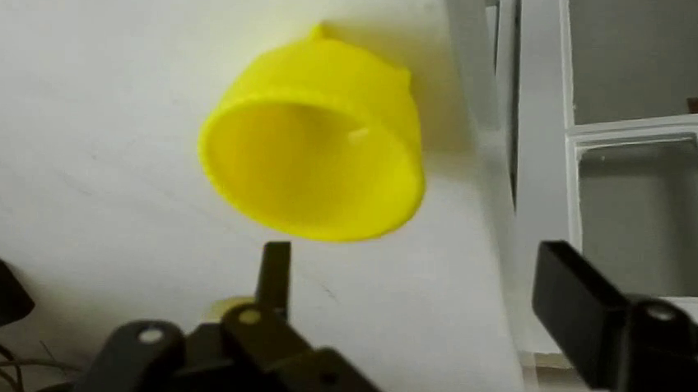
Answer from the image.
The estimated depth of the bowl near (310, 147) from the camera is 17.9 centimeters.
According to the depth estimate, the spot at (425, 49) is 15.5 centimeters from the camera.
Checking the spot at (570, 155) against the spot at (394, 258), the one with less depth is the spot at (394, 258).
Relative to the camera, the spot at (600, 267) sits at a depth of 61.2 centimeters.
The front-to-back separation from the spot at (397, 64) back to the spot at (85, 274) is 15.3 centimeters.
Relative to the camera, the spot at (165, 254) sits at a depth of 27.8 centimeters.
